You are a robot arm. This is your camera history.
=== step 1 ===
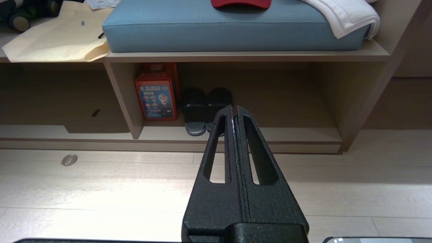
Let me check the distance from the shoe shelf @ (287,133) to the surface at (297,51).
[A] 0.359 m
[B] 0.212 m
[A]
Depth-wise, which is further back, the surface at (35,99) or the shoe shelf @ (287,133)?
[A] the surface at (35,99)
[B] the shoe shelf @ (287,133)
[A]
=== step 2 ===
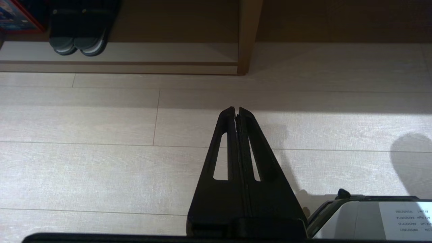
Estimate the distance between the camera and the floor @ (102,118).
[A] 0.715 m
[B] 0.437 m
[A]
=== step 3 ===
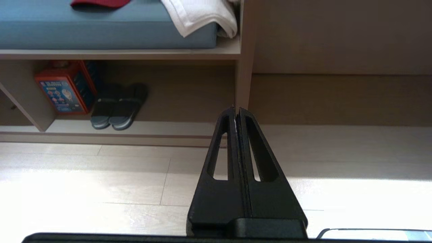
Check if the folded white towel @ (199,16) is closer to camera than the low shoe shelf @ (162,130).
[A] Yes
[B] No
[A]
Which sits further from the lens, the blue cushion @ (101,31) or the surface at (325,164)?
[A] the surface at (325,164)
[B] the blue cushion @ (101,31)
[A]
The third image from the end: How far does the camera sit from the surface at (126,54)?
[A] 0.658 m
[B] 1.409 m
[A]
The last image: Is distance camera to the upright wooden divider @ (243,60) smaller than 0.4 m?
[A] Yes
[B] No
[B]
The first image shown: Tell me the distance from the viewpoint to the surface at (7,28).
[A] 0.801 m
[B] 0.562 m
[A]
